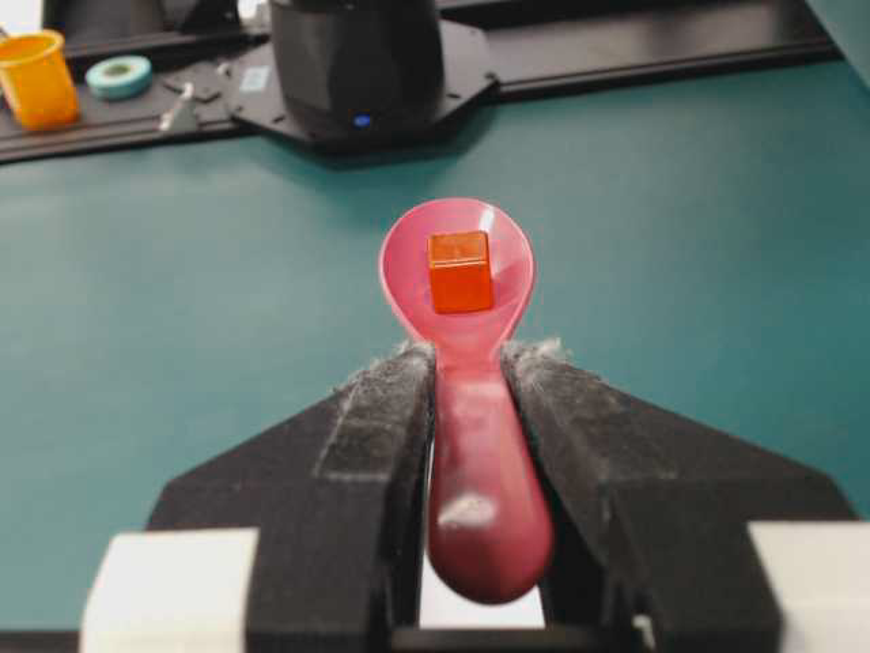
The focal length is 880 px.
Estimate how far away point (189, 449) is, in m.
0.43
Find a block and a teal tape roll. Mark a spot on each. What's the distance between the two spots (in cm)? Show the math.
Block: at (461, 268), depth ≈ 18.2 cm
Teal tape roll: at (121, 76), depth ≈ 72.9 cm
Offset in the image plane ≈ 33.0 cm
Depth offset = 72.9 − 18.2 = 54.7 cm
Straight-line distance = √(offset in the image plane² + depth offset²) = √(33.0² + 54.7²) = 63.9 cm
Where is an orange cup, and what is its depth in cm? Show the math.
Pixel: (34, 79)
Opposite edges: (25, 33), (48, 129)
Span in the image = √((48 − 25)² + (129 − 33)²) = 99 px
Physical span ≈ 7.8 cm
Depth = focal length × physical span / span in the image = 880 × 7.8 / 99 = 69.3 cm
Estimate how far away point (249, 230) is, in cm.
56.6
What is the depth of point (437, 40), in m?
0.62
